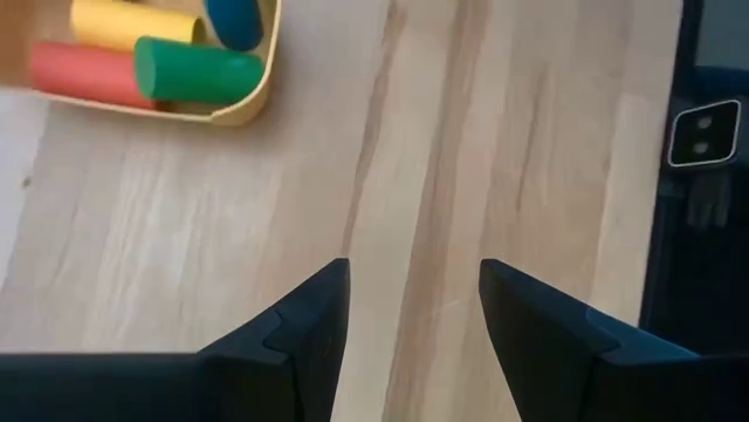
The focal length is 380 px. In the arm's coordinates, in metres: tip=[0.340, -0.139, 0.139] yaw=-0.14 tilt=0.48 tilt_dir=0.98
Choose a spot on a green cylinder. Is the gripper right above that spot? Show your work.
Green cylinder: pixel (201, 74)
Going straight down, the gripper lands at: (345, 261)
Gap right in the picture ≈ -0.082 m
Gap up in the picture ≈ 0.099 m
Picture right, in the arm's axes = (cos(yaw), sin(yaw)) = (cos(-0.14), sin(-0.14)) = (0.990, -0.140)
Picture up, in the arm's axes = (-sin(yaw), cos(yaw)) = (0.140, 0.990)
Move = gap right × picture right + gap up × picture up = -0.082 × (0.990, -0.140) + 0.099 × (0.140, 0.990) = (-0.067, 0.109) m
Goal = tip + move = (0.340, -0.139) + (-0.067, 0.109) = (0.273, -0.030) m
Length of the move = √((-0.067)² + 0.109²) = 0.128 m
Lined up (within 0.02 m)? 0.128 ≥ 0.02, so no
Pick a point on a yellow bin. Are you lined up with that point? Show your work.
Yellow bin: pixel (35, 21)
Going straight down, the gripper lands at: (345, 261)
Gap right in the picture ≈ -0.175 m
Gap up in the picture ≈ 0.134 m
Picture right, in the arm's axes = (cos(yaw), sin(yaw)) = (cos(-0.14), sin(-0.14)) = (0.990, -0.140)
Picture up, in the arm's axes = (-sin(yaw), cos(yaw)) = (0.140, 0.990)
Move = gap right × picture right + gap up × picture up = -0.175 × (0.990, -0.140) + 0.134 × (0.140, 0.990) = (-0.154, 0.157) m
Goal = tip + move = (0.340, -0.139) + (-0.154, 0.157) = (0.186, 0.018) m
Length of the move = √((-0.154)² + 0.157²) = 0.220 m
Lined up (within 0.02 m)? 0.220 ≥ 0.02, so no
